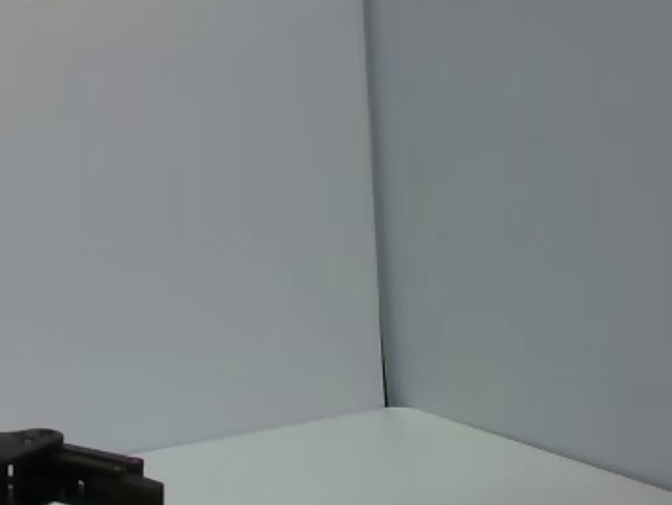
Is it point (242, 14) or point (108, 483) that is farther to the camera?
point (242, 14)

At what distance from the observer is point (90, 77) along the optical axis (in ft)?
2.89

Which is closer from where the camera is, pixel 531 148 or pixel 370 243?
pixel 531 148

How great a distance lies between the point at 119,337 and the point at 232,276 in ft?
0.35

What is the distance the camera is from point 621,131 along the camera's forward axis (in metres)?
0.75

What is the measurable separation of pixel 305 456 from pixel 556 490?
0.686 feet

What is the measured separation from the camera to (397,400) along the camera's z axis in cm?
103.0

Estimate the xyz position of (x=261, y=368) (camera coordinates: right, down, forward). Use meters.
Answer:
(-0.063, 0.098, 0.971)

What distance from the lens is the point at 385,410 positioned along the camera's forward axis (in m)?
1.02

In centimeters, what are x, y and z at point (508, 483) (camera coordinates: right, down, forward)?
(11.8, 15.8, 79.2)

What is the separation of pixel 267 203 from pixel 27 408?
25.6 cm

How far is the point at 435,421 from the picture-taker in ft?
3.16

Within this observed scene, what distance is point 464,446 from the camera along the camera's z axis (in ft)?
2.91

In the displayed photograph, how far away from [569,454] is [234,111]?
37.4cm

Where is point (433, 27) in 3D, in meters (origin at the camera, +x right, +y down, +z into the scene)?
(0.075, -0.173, 0.913)

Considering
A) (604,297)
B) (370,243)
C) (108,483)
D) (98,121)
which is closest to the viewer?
(108,483)

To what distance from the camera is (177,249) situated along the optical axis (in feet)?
3.04

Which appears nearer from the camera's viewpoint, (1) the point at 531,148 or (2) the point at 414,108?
(1) the point at 531,148

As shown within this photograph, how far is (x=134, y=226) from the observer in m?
0.91

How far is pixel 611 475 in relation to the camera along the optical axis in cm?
78.9

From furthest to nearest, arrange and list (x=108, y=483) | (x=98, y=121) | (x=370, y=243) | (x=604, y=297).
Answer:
(x=370, y=243) → (x=98, y=121) → (x=604, y=297) → (x=108, y=483)

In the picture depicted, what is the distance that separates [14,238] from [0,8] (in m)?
0.17

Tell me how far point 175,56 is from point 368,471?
0.35 m
